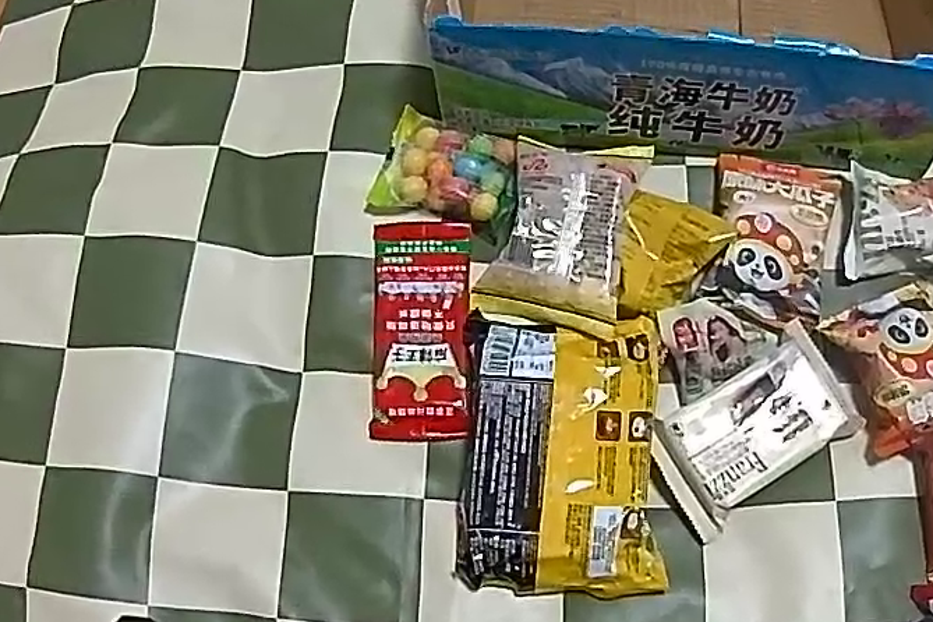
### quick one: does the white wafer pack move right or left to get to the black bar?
Left.

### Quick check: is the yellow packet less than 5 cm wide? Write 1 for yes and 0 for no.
0

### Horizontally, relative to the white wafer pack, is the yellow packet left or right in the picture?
Left.

